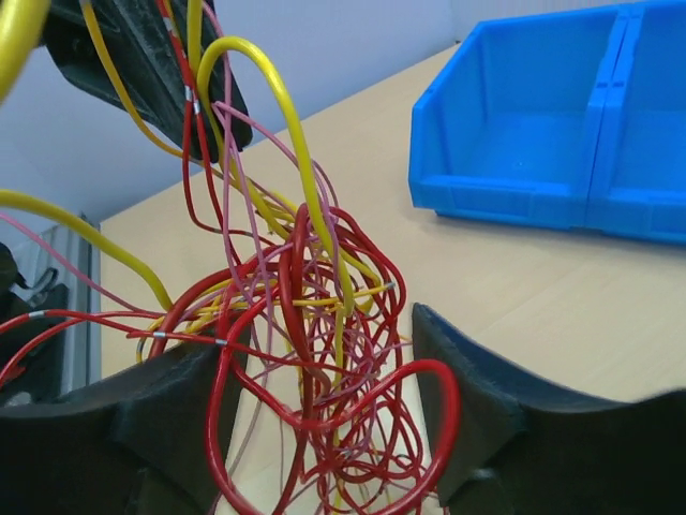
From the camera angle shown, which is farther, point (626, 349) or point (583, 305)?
point (583, 305)

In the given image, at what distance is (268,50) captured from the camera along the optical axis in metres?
0.675

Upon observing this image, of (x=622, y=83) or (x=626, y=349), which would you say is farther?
(x=622, y=83)

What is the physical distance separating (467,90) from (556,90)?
0.114 metres

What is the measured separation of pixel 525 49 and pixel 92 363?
572 millimetres

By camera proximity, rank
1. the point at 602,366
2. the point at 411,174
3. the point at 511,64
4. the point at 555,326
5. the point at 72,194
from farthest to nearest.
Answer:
the point at 72,194
the point at 511,64
the point at 411,174
the point at 555,326
the point at 602,366

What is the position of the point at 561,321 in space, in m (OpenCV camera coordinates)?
(0.161, 0.045, 0.314)

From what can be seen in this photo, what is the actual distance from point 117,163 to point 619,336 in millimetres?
695

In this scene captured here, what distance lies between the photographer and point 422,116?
1.256 feet

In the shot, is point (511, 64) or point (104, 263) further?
point (104, 263)

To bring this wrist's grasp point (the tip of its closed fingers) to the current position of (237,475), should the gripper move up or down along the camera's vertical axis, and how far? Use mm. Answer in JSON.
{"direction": "down", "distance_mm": 19}

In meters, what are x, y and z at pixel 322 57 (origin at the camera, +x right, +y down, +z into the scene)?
(-0.039, -0.345, 0.717)

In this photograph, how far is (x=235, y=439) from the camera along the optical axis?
0.239 ft

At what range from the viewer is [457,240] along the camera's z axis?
40.5 cm

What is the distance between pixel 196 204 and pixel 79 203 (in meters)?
0.223

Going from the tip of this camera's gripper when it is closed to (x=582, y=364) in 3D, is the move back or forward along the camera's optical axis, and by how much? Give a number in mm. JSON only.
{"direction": "forward", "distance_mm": 138}

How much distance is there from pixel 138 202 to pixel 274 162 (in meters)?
0.260

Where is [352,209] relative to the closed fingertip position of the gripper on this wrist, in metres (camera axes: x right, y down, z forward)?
(0.013, -0.078, 0.340)

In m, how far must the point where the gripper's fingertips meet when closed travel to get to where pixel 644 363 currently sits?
0.243

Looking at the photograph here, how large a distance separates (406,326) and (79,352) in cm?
33.7

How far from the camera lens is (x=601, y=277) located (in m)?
0.331

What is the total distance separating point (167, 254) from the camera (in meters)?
0.527

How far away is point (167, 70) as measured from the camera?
0.362 ft

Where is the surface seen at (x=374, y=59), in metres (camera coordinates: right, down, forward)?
(0.053, -0.361, 0.758)

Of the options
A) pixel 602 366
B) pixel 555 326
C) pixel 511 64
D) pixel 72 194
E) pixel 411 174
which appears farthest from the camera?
pixel 72 194

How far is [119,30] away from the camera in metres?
0.116

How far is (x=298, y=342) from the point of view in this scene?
127mm
